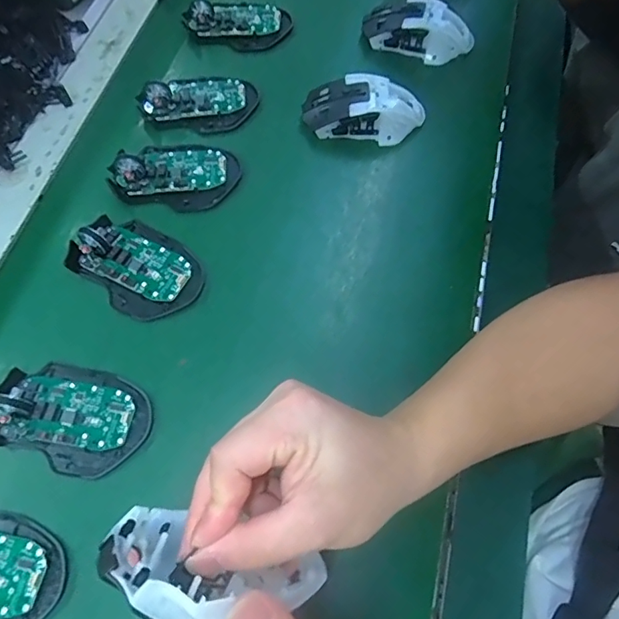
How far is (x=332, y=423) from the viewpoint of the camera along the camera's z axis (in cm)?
24.4

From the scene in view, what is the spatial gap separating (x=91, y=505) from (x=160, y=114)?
13.90 inches

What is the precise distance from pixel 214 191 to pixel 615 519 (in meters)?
0.434

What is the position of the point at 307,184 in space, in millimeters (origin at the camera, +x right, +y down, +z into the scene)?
(-2, -116, 454)

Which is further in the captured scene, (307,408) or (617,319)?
(617,319)

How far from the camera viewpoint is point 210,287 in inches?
16.24

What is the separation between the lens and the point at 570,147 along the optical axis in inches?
21.33

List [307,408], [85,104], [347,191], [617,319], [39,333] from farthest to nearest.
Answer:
[85,104]
[347,191]
[39,333]
[617,319]
[307,408]

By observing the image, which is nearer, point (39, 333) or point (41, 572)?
point (41, 572)

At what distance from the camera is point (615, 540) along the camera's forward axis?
38.1cm

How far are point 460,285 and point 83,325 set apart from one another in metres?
0.311

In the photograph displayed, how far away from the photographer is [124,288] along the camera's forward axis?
40.5 centimetres

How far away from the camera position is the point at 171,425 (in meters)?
0.365

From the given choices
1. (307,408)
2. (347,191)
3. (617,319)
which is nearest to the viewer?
(307,408)

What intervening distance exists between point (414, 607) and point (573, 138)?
19.15 inches

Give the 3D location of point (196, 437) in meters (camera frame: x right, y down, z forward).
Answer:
(-0.084, 0.095, 0.365)

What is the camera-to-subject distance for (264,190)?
45.3cm

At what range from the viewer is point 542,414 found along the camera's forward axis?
11.64 inches

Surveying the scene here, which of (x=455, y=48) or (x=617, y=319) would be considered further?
(x=455, y=48)

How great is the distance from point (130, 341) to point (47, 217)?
151mm

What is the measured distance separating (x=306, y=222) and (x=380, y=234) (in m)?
0.067

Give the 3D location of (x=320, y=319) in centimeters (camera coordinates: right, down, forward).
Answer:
(0.9, 0.8, 39.9)

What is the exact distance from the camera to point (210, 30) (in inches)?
20.81
